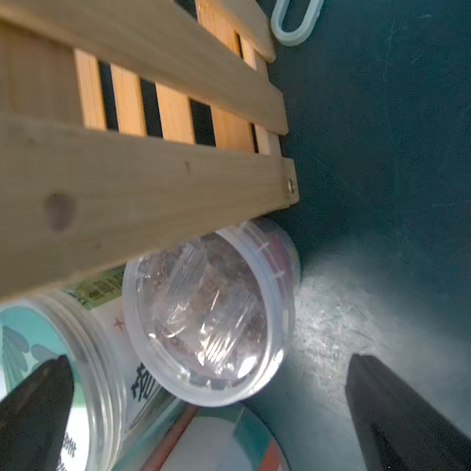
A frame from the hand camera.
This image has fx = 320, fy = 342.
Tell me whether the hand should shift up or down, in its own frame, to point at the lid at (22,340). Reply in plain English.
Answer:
Move the gripper down.
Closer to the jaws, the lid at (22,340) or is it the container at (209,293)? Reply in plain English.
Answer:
It's the container.
